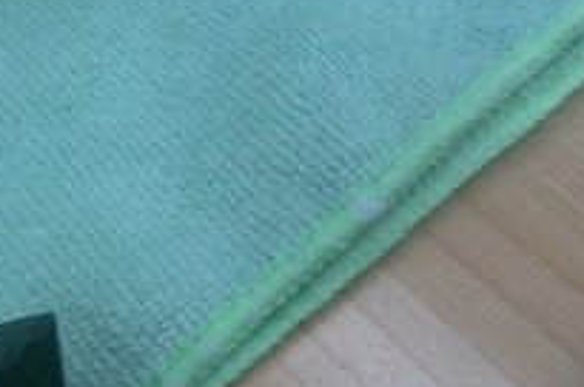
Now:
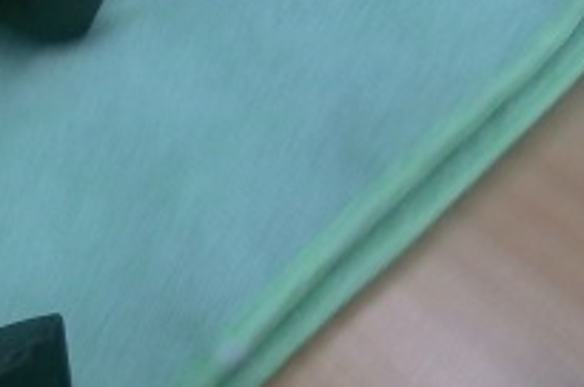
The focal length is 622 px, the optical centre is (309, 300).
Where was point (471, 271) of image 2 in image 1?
[366, 308]
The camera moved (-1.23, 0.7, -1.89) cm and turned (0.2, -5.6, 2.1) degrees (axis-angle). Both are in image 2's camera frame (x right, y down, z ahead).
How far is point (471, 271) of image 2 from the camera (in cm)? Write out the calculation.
Match in image 1: (366, 308)
Lens distortion: small
With the camera's turn undone = (366, 308) rotated by (-0.2, 5.6, -2.1) degrees = (428, 307)
Shift in x = 428 − 471 = -43 px
Pixels from centre = 428 − 309 = 119 px
Depth = (focal length × move right − pixels from centre × move ahead) ÷ shift = (622 × (-1.23) − 119 × (-1.89)) ÷ (-43) = (-765.06 − (-224.91)) ÷ (-43) = -540.15 ÷ (-43) = 12.6 cm
